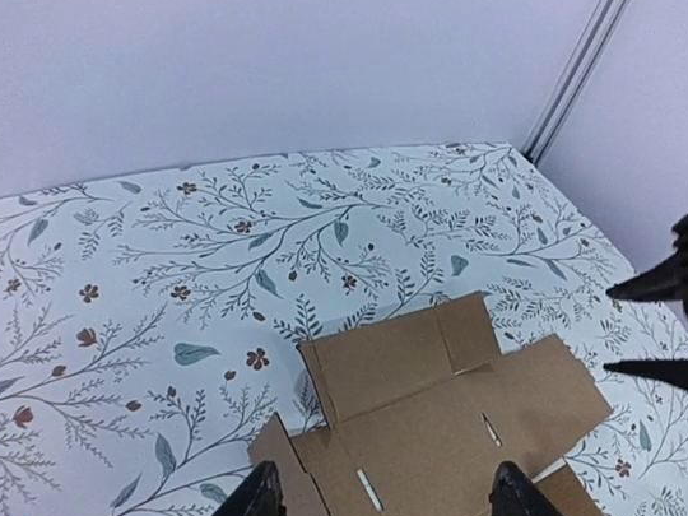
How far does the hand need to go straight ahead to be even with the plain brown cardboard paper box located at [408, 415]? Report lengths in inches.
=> Close to 6.3 in.
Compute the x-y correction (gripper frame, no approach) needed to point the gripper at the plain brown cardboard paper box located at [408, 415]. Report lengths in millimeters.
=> You'd move 15 mm to the right and 136 mm down.
